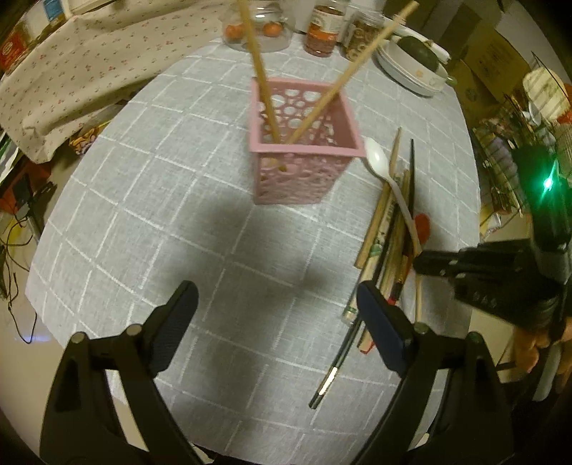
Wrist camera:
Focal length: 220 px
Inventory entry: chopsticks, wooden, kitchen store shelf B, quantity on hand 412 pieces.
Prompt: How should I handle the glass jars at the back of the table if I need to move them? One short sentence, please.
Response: Grip each jar firmly around its body and set it down gently so the glass doesn't break.

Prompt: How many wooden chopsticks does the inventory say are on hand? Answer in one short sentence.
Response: The inventory lists 412 pieces on hand.

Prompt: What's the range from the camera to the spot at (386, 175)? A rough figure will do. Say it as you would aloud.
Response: Twenty-four centimetres.

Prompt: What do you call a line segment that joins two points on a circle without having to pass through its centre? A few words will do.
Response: A chord

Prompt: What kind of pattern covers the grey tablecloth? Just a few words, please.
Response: A grid of pale lines

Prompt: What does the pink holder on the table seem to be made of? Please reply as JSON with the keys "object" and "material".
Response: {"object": "pink holder", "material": "plastic"}

